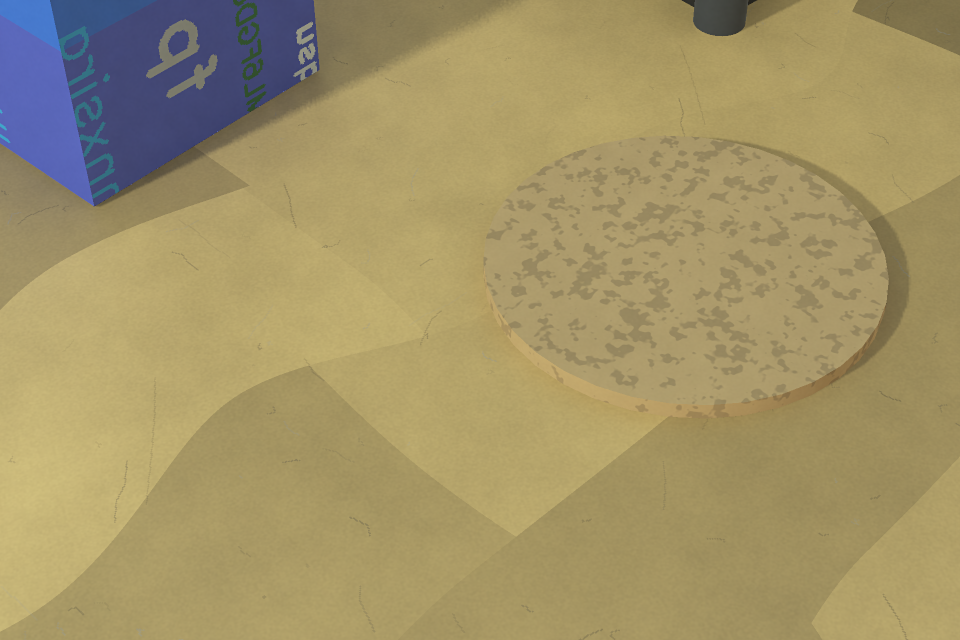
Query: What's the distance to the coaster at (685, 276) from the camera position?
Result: ~0.365 metres
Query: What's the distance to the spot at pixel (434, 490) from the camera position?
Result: ~0.326 metres
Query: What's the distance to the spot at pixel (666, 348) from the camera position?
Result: ~0.349 metres
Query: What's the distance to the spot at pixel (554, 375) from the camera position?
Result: ~0.348 metres
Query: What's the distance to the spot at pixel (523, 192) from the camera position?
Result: ~0.386 metres
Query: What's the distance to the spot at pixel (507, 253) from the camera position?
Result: ~0.371 metres
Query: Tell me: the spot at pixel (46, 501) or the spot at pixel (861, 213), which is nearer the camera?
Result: the spot at pixel (46, 501)
